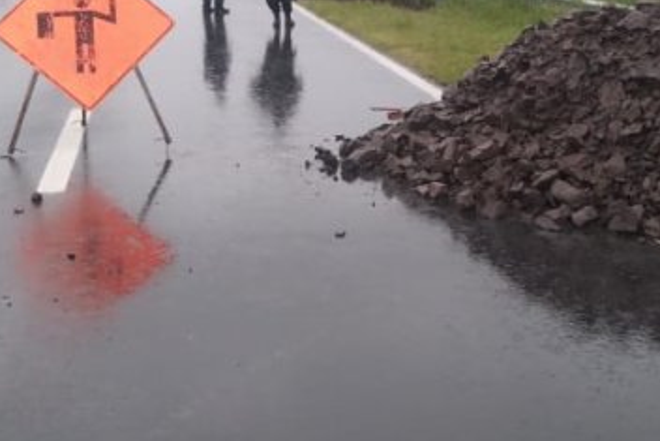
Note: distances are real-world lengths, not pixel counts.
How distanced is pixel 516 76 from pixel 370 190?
65.1 inches

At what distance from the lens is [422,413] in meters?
4.02

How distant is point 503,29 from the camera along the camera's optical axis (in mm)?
15858

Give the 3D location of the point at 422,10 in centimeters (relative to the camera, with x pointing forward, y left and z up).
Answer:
(1959, -166, 375)

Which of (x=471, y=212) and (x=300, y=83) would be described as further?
(x=300, y=83)

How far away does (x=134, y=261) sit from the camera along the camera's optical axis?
591 cm

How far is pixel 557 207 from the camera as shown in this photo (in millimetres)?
6709

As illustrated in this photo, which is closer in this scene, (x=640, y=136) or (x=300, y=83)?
(x=640, y=136)

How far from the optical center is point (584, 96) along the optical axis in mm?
7620

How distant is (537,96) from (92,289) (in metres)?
3.70

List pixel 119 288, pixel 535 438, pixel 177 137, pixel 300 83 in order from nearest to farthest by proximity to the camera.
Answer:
pixel 535 438 < pixel 119 288 < pixel 177 137 < pixel 300 83

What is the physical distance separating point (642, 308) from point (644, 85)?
100 inches

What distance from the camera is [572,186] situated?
6796 mm

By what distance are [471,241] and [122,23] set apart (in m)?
4.41

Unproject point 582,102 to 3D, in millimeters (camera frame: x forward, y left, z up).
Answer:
(7587, -1747, 817)

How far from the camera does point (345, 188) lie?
753 cm

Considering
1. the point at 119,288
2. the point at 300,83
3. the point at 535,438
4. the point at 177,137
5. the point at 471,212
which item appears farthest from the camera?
the point at 300,83

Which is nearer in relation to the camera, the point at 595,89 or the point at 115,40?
the point at 595,89

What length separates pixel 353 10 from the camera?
2017 cm

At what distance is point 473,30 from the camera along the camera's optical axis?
15735 millimetres

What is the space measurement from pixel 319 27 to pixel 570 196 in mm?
11585

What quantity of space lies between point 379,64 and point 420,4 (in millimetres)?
7801

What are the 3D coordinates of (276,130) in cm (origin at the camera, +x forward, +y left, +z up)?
(948, 46, 77)
